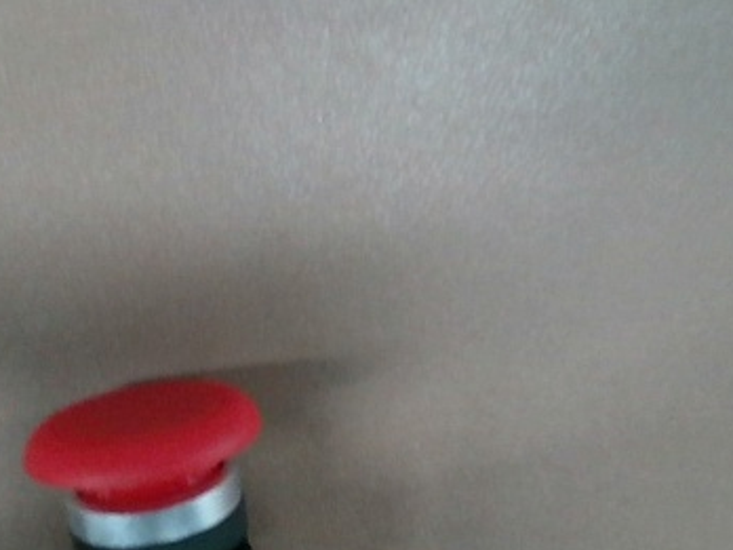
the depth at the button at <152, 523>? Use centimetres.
12.7 centimetres

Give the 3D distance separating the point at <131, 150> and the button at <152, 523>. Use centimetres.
6.4 centimetres

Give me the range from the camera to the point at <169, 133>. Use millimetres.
142 millimetres

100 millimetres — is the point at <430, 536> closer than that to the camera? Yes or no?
no

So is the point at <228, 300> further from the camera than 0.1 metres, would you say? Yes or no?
yes

